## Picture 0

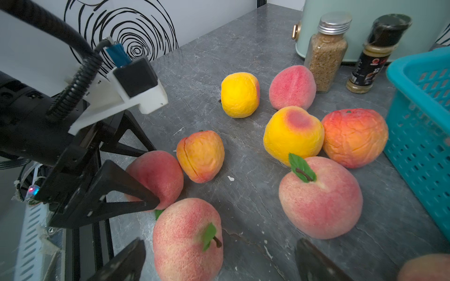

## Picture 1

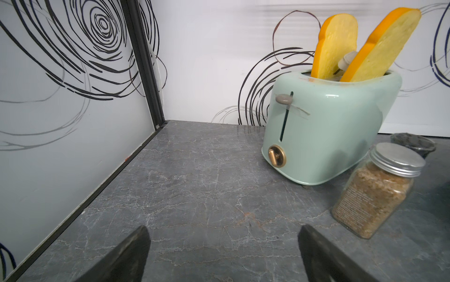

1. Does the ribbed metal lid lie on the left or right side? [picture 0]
right
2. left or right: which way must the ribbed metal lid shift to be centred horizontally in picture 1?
left
